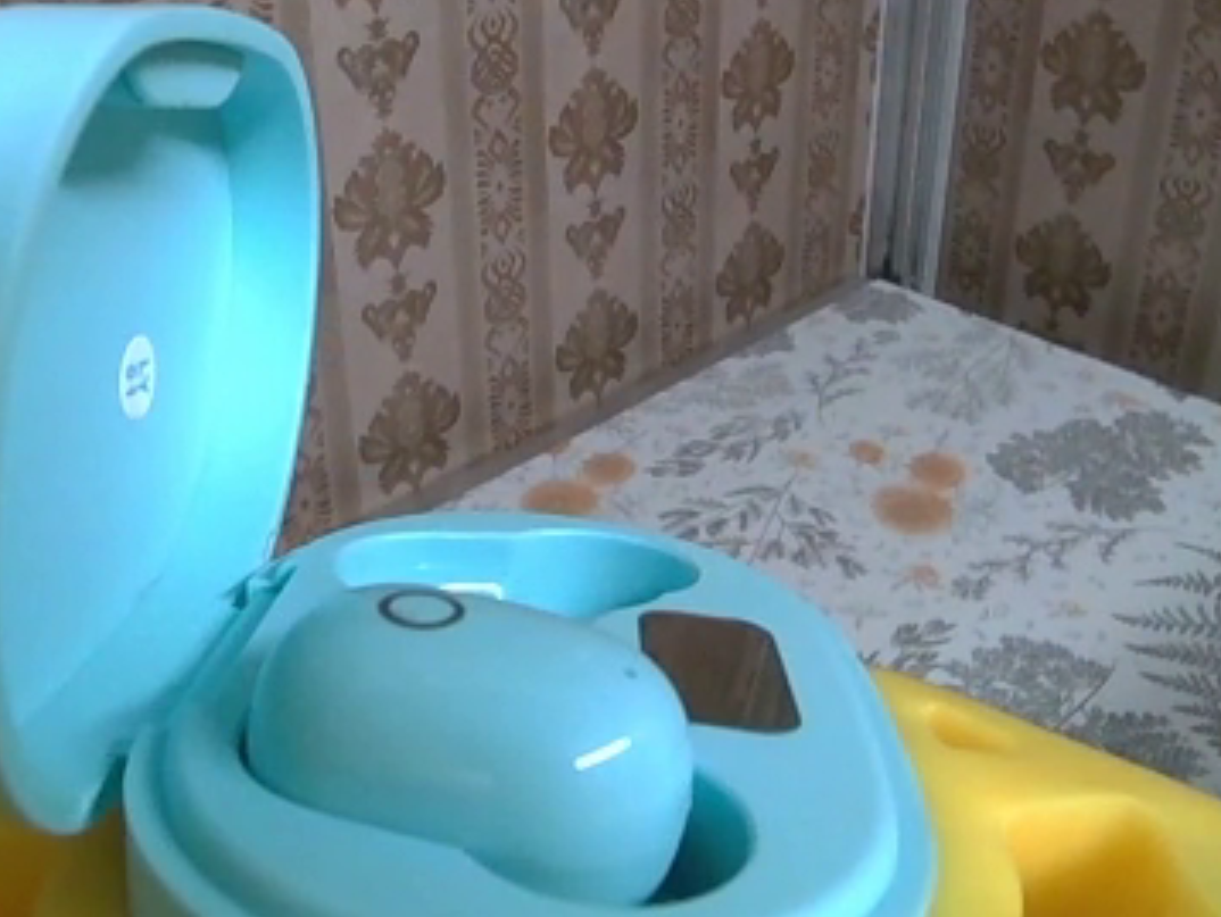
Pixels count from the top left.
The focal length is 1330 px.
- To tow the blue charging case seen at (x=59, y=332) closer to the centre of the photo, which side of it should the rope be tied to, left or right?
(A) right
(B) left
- (A) right
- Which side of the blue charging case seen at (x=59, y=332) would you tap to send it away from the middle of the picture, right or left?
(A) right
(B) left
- (A) right
